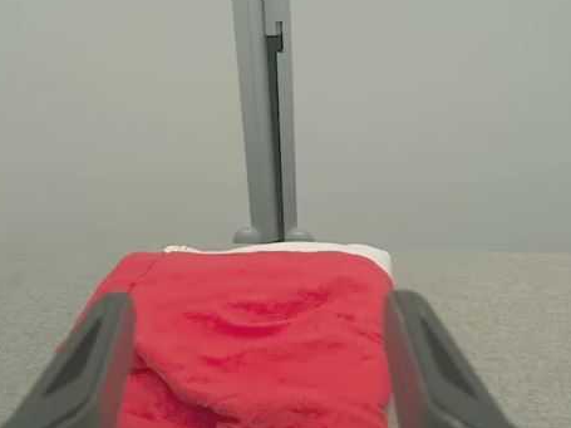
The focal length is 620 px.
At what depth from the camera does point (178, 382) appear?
0.25 metres

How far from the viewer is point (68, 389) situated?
0.08m

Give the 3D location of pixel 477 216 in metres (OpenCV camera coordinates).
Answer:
(0.237, 0.004, 0.783)

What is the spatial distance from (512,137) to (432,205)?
0.396 ft

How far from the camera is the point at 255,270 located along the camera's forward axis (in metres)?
0.34

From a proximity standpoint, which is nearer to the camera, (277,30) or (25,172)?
(277,30)

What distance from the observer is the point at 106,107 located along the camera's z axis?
0.81 m

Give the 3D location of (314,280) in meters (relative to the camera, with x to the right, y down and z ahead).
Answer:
(0.015, 0.036, 0.330)

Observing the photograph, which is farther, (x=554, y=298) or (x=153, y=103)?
(x=153, y=103)

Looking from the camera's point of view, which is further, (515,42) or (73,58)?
(73,58)

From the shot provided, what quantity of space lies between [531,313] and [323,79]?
45.5 centimetres

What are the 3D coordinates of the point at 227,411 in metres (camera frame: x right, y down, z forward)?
(-0.022, 0.077, 0.237)

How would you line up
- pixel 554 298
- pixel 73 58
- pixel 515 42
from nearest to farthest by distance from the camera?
pixel 554 298 → pixel 515 42 → pixel 73 58

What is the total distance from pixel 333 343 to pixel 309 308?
0.04m

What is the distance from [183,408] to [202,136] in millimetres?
582

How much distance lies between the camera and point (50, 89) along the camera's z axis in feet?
2.65

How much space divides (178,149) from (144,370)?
57.4cm

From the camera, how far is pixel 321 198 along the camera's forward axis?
0.81 meters

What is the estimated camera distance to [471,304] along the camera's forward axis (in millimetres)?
379

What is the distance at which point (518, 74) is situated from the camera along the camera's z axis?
2.345 feet

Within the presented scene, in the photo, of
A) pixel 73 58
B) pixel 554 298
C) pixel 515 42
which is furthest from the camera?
pixel 73 58

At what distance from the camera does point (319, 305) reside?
0.32 meters

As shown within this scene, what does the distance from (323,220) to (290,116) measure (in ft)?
0.47
